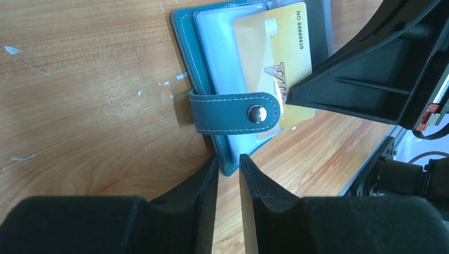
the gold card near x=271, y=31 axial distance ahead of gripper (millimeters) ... 64
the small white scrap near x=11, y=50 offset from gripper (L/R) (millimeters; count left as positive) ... +76
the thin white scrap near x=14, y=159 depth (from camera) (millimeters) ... 85
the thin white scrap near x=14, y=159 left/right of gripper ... left
